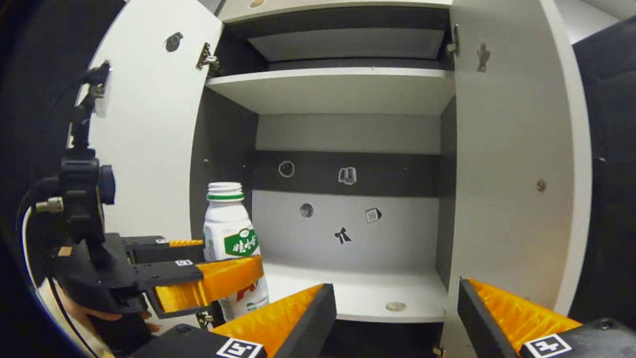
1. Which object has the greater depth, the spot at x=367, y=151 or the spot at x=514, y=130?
the spot at x=367, y=151
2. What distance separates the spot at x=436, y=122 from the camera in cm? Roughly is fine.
58 cm
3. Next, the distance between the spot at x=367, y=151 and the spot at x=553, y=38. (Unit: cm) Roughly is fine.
53 cm
